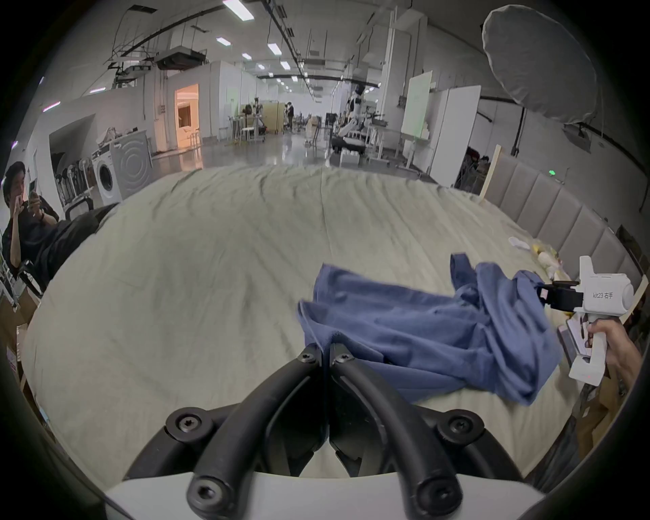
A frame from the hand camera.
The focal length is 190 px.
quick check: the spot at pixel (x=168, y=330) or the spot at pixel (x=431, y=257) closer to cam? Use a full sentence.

Between the spot at pixel (x=168, y=330) and the spot at pixel (x=431, y=257), the one that comes first in depth is the spot at pixel (x=168, y=330).

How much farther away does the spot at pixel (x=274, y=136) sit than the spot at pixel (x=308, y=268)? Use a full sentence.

Compared with the spot at pixel (x=308, y=268), the spot at pixel (x=274, y=136) is farther from the lens by 5.002 metres.

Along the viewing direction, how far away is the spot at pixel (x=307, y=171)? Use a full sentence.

The camera sees the spot at pixel (x=307, y=171) at a depth of 0.756 metres.

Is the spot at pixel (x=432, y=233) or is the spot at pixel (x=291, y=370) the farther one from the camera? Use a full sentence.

When the spot at pixel (x=432, y=233) and the spot at pixel (x=291, y=370) are compared by camera distance, the farther is the spot at pixel (x=432, y=233).

